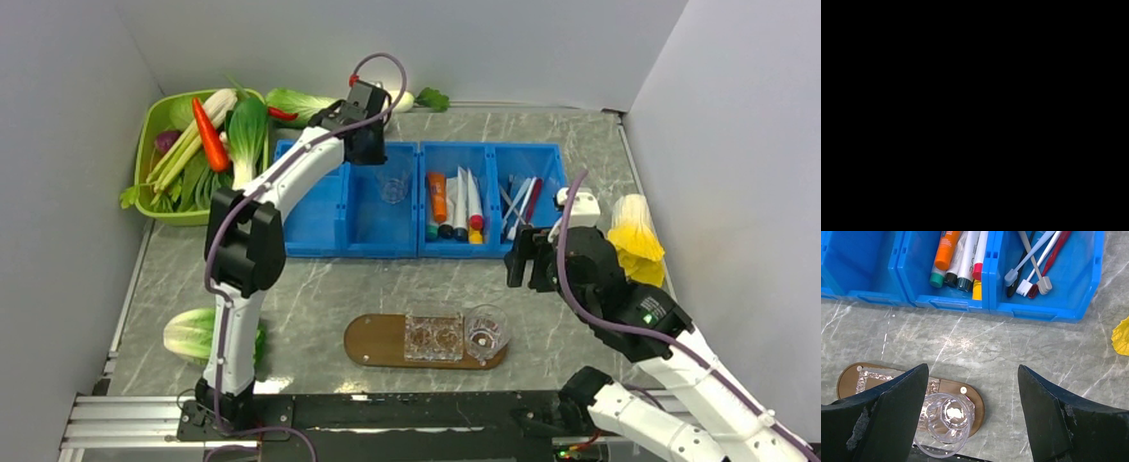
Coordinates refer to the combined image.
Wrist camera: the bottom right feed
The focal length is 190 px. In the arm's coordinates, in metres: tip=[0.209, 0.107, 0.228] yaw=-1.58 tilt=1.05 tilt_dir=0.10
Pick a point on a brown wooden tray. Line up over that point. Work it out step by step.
Brown wooden tray: pixel (849, 378)
Spot straight below the gripper: (997, 373)
Offset right in the picture ≈ -0.299 m
Offset up in the picture ≈ -0.011 m
Picture right, in the arm's axes = (cos(yaw), sin(yaw)) = (cos(-1.58), sin(-1.58)) = (-0.009, -1.000)
Picture up, in the arm's axes = (-sin(yaw), cos(yaw)) = (1.000, -0.009)
Move = offset right × picture right + offset up × picture up = -0.299 × (-0.009, -1.000) + (-0.011) × (1.000, -0.009) = (-0.008, 0.299) m
Goal = tip + move = (0.209, 0.107) + (-0.008, 0.299) = (0.201, 0.406) m
Distance to move = √((-0.008)² + 0.299²) = 0.299 m
Lined up already (within 0.02 m)? 0.299 ≥ 0.02, so no
